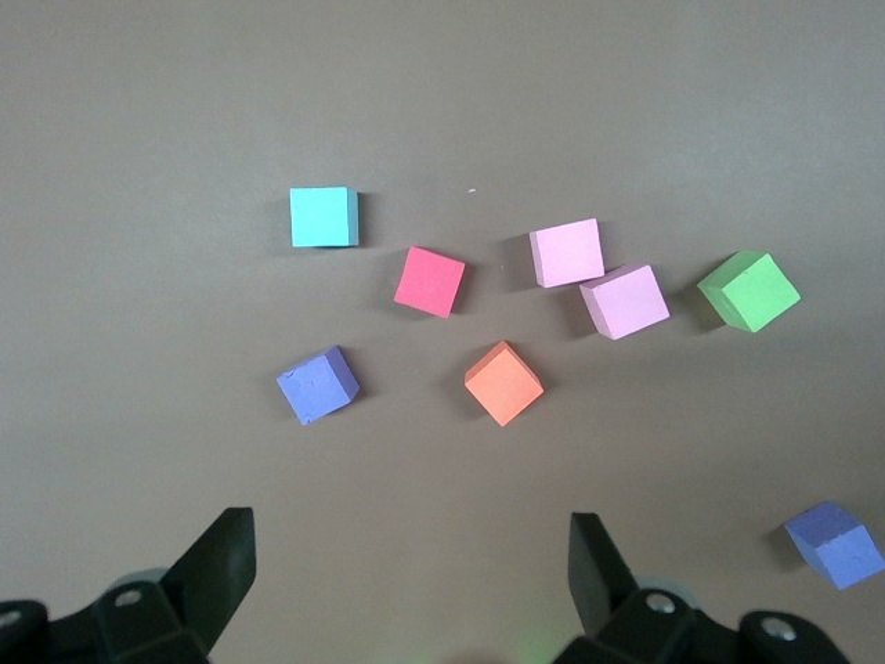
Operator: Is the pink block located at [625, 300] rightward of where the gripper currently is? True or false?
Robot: true
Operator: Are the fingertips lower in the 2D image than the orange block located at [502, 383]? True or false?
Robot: true
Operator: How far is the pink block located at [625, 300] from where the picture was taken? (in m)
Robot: 0.554 m
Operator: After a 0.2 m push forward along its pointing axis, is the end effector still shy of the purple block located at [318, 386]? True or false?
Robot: true
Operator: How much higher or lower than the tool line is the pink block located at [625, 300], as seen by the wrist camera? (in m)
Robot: up 0.066 m
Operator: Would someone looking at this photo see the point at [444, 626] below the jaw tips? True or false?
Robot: true
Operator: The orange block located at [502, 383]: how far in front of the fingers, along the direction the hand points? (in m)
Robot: 0.408 m
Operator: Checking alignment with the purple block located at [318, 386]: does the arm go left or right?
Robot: left
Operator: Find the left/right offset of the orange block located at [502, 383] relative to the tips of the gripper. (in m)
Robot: right 0.069 m
